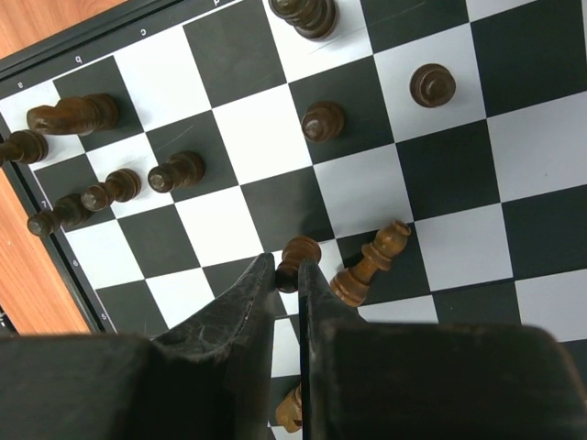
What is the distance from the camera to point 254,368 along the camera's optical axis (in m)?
0.090

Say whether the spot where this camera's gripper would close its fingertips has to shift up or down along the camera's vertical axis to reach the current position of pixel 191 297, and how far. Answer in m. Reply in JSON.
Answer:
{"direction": "down", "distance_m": 0.024}

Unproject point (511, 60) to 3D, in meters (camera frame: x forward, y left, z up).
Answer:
(0.141, -0.080, 0.059)

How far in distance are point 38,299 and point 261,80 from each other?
8.58 inches

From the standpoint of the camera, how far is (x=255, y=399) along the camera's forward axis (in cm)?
9.2

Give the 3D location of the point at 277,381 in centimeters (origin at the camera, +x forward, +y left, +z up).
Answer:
(21.9, 0.9, -9.0)

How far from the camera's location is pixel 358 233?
0.177 metres

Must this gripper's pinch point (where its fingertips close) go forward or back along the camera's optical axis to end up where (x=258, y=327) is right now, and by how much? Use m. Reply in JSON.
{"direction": "back", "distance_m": 0.053}

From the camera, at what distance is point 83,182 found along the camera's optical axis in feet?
0.656

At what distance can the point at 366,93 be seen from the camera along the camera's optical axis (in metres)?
0.155

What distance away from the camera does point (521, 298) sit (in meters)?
0.172

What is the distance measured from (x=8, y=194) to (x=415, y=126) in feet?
0.777

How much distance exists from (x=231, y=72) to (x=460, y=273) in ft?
0.433

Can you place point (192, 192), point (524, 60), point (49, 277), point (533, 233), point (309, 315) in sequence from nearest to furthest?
point (309, 315) < point (524, 60) < point (533, 233) < point (192, 192) < point (49, 277)

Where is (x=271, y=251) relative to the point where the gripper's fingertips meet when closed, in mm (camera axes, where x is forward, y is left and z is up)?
(40, 8, 2)

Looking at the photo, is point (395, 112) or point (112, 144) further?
point (112, 144)

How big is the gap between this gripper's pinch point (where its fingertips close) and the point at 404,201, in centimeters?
5.8

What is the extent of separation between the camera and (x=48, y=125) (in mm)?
149

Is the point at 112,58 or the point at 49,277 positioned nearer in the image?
the point at 112,58

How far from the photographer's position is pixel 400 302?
0.185 metres

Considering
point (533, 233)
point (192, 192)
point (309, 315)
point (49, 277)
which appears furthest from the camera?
point (49, 277)

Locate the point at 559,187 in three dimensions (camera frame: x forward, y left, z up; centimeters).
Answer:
(15.2, -10.6, 1.3)

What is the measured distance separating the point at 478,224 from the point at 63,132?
0.172 meters

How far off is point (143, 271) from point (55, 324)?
4.33 inches

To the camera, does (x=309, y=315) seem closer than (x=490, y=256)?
Yes

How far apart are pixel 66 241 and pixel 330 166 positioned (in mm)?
151

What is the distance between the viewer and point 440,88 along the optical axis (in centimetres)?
12.5
